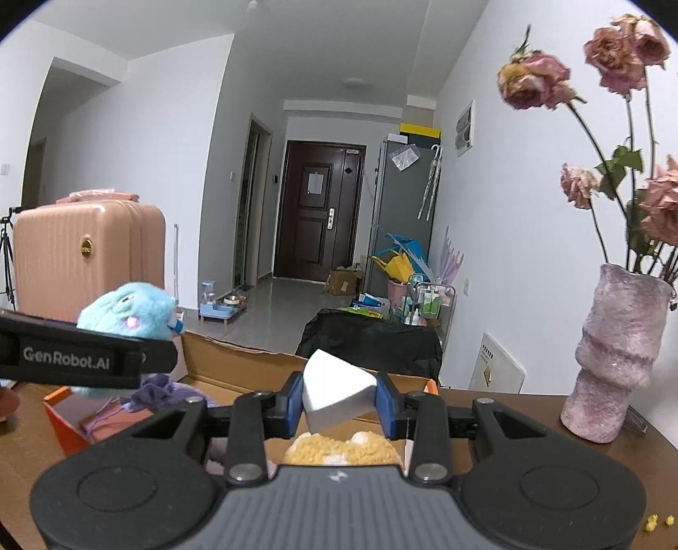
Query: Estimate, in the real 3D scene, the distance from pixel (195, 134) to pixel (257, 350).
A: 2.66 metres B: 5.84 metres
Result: A
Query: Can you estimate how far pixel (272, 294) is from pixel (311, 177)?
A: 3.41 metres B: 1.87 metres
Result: B
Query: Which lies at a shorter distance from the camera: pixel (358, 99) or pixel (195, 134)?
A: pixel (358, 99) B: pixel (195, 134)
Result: B
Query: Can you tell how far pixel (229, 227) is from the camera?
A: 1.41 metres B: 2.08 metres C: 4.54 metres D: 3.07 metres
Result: D
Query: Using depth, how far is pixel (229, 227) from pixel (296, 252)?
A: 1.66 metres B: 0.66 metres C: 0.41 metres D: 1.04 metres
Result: A
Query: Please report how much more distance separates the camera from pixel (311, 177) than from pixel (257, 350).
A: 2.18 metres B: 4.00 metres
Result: B
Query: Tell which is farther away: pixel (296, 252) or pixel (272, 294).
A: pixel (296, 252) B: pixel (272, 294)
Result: A
